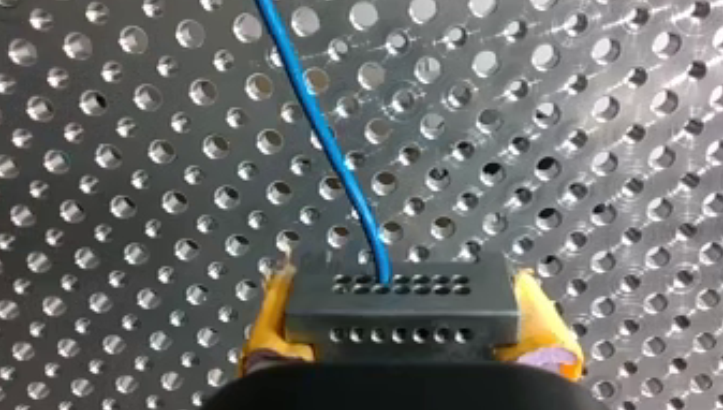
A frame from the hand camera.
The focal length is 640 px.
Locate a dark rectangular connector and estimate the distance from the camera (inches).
(x=402, y=297), 4.6 inches
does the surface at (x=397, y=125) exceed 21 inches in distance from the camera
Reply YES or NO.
NO
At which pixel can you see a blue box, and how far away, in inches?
not in view
